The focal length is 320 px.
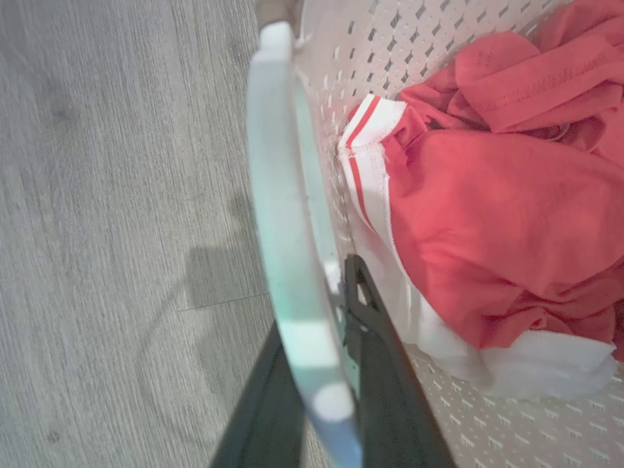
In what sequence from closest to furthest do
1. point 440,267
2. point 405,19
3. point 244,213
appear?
point 405,19
point 440,267
point 244,213

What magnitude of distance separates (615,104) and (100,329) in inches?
14.27

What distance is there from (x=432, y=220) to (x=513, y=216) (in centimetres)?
4.3

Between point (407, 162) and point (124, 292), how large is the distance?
224 millimetres

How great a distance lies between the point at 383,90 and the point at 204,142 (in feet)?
0.454

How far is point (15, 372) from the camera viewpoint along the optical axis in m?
0.263

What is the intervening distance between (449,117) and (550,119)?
0.051m

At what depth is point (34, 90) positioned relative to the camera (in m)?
0.247

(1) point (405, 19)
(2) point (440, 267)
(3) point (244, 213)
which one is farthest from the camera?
(3) point (244, 213)

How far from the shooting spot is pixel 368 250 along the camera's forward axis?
165 mm

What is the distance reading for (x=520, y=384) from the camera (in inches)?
6.21

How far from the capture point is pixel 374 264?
16.6 centimetres

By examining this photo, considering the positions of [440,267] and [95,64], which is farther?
[95,64]

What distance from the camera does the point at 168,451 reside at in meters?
0.257

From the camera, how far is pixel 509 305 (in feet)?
0.528

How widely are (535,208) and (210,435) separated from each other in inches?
10.82

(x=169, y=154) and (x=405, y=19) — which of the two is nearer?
(x=405, y=19)

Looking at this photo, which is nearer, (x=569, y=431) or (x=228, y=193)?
(x=569, y=431)

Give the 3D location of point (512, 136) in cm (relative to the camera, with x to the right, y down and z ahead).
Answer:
(10.6, -5.1, 15.7)

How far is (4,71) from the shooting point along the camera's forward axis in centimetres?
24.8

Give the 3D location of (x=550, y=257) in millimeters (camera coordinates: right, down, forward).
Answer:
(124, 12, 154)

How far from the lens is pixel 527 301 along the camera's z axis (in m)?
0.162

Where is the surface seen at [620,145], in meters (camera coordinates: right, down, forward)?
(0.162, -0.047, 0.147)
